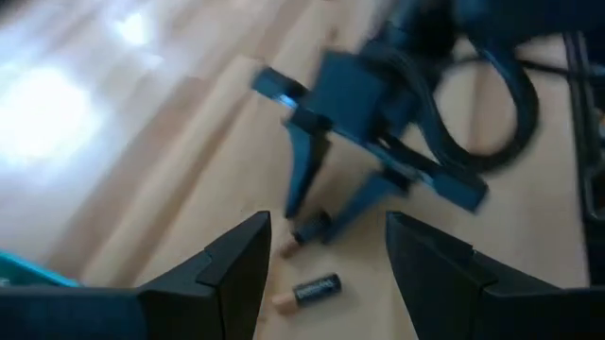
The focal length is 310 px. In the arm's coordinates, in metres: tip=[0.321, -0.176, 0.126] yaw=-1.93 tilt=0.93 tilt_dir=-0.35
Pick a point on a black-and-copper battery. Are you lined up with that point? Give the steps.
Black-and-copper battery: at (312, 292)
Spot straight below the gripper: (321, 300)
Gap right in the image ≈ -0.006 m
Gap up in the image ≈ 0.005 m
Image right, in the arm's axes = (cos(yaw), sin(yaw)) = (cos(-1.93), sin(-1.93)) = (-0.352, -0.936)
Image up, in the arm's axes = (-sin(yaw), cos(yaw)) = (0.936, -0.352)
Move = gap right × image right + gap up × image up = -0.006 × (-0.352, -0.936) + 0.005 × (0.936, -0.352) = (0.007, 0.004) m
Target = tip + move = (0.321, -0.176) + (0.007, 0.004) = (0.328, -0.172) m
Length of the move = √(0.007² + 0.004²) = 0.008 m
Lined up (within 0.02 m)? 0.008 < 0.02, so yes
